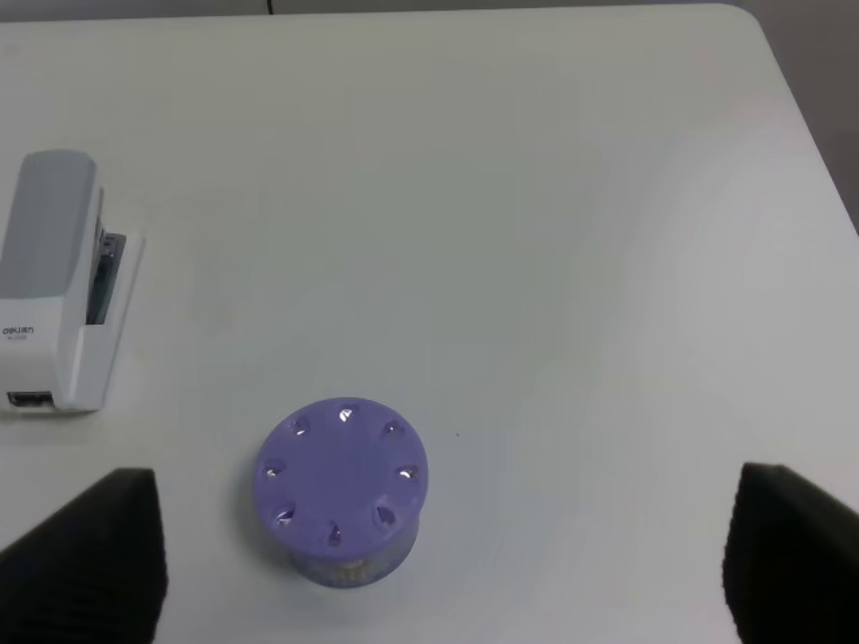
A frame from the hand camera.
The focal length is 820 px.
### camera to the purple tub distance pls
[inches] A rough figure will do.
The camera depth at the purple tub is 14 in.

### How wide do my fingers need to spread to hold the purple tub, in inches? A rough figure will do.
Measured across, the purple tub comes to 3 in.

